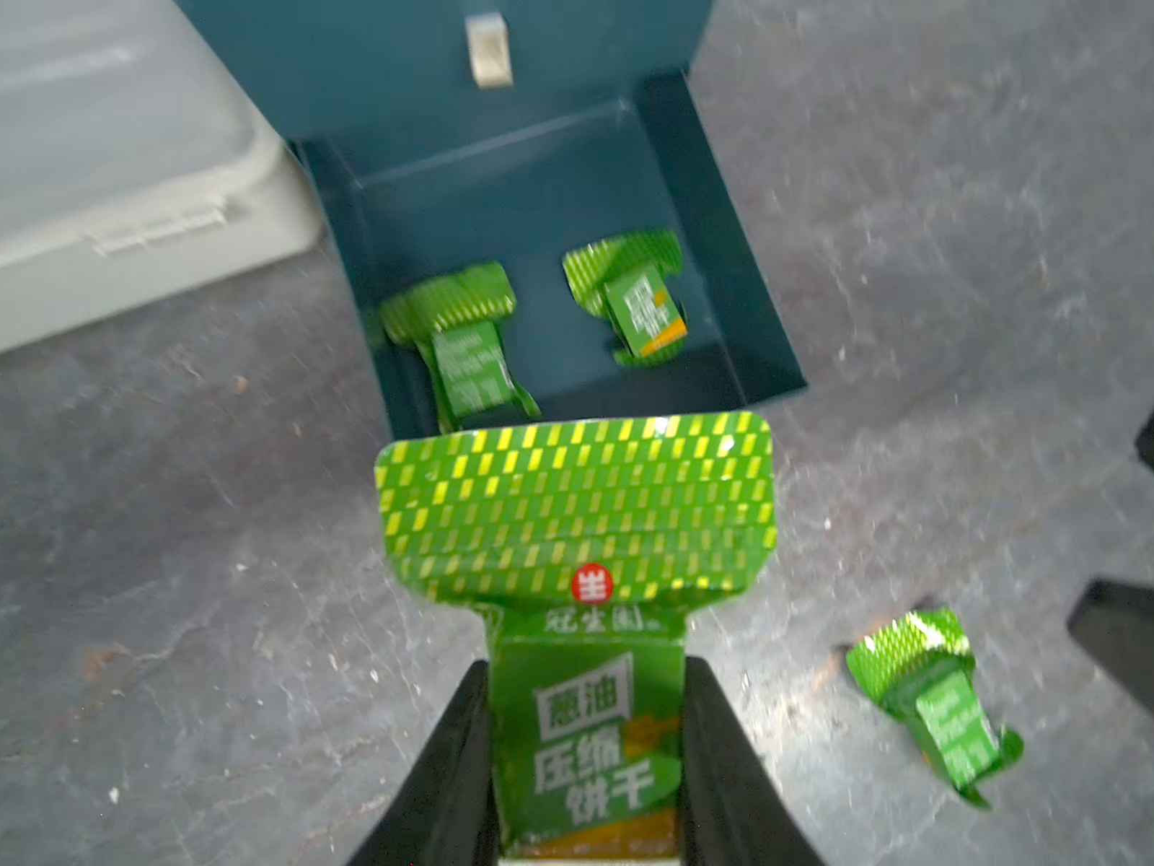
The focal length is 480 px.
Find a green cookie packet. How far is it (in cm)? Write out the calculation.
Pixel: (442, 317)
Opposite edges: (440, 276), (470, 416)
Apparent size = sqrt((470 - 440)^2 + (416 - 276)^2) = 143 px
True size ≈ 7.4 cm
Depth = focal length * true size / apparent size = 480 * 7.4 / 143 = 24.8 cm
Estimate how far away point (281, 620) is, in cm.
24.6
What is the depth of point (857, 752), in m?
0.254
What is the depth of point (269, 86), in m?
0.175
